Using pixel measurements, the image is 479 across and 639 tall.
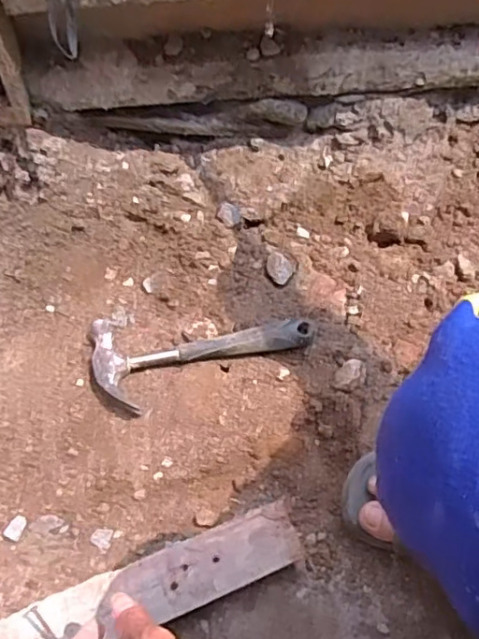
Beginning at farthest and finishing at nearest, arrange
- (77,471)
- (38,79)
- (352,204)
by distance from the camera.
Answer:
(352,204)
(38,79)
(77,471)

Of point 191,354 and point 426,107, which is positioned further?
point 426,107

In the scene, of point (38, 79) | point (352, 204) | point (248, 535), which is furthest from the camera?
point (352, 204)

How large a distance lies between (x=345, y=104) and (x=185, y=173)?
0.736 feet

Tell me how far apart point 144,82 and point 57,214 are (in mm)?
182

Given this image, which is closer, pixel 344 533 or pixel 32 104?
pixel 344 533

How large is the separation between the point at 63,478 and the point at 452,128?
2.191 ft

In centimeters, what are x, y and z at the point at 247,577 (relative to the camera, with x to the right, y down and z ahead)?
(0.7, 23.2, 51.9)

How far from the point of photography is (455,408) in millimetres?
201

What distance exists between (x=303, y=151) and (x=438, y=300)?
263 millimetres

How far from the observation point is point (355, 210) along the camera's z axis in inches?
31.05

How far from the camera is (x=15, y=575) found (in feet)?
1.846

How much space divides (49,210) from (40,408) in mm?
231

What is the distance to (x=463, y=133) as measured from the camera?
0.822 m

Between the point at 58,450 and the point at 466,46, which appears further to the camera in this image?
the point at 466,46

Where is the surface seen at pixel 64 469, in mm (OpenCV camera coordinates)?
(-180, 156, 615)

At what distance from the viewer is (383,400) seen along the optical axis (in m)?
0.659

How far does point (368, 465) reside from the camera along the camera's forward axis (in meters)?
0.585

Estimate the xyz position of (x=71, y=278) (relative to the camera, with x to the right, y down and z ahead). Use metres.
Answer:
(-0.196, -0.046, 0.716)

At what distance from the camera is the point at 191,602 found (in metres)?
0.512

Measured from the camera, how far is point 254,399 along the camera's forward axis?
65.1 cm

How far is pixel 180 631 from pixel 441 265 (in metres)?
0.523

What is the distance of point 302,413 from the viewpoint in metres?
0.650
